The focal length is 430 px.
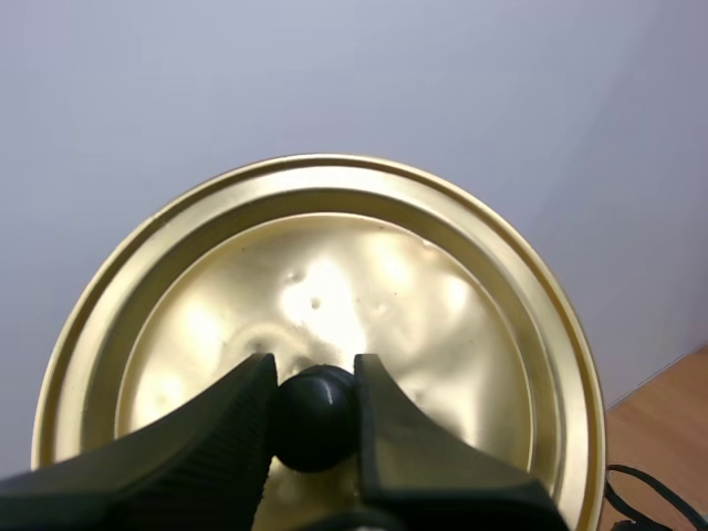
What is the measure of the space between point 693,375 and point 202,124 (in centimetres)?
70.0

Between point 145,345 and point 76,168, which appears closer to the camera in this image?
point 145,345

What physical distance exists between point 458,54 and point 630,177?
264 mm

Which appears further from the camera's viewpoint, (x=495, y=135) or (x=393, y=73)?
(x=495, y=135)

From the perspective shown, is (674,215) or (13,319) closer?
(13,319)

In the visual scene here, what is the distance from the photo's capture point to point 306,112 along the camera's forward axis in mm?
337

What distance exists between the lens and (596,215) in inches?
19.10

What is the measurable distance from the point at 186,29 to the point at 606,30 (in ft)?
1.252

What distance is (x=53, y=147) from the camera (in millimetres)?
287

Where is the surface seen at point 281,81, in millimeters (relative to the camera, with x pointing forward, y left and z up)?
(325, 61, 139)

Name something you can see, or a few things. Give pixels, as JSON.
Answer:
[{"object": "lid", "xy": [332, 267]}]

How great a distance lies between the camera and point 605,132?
1.481 ft

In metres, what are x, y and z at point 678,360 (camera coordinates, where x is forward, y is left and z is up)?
(0.629, -0.468, -0.141)

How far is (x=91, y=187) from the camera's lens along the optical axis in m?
0.300

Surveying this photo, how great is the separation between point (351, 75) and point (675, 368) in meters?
0.619

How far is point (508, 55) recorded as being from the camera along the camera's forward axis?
0.383 m

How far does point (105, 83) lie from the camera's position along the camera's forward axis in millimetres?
287

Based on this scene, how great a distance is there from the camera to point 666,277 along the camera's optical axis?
1.853ft
